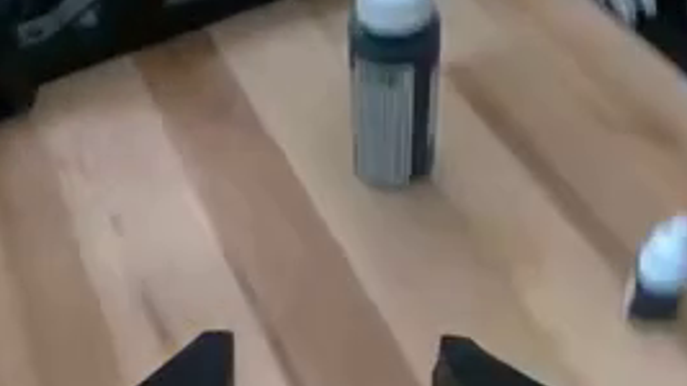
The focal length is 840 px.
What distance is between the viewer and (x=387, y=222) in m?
0.360

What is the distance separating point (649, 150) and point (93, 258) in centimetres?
24.9

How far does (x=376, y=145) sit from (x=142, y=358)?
12.9cm

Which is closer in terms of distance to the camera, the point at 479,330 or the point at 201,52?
the point at 479,330

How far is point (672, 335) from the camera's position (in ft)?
1.041

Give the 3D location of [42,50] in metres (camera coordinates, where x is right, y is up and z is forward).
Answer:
(-0.156, 0.074, 0.423)

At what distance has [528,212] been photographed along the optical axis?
1.185ft

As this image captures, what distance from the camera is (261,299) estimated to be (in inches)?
13.26

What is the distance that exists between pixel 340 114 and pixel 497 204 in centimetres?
9.1

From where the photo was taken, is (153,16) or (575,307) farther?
(153,16)

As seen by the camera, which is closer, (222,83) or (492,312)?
(492,312)

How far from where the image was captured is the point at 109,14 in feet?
1.411

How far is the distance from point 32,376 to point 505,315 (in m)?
0.187

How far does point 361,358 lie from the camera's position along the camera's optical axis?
0.316m

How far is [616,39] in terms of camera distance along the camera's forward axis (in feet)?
1.422

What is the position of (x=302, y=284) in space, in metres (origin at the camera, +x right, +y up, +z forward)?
(-0.018, -0.038, 0.341)

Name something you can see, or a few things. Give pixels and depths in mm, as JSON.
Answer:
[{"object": "tall bottle", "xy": [392, 55], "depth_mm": 315}]

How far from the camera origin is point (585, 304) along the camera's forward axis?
1.078 feet
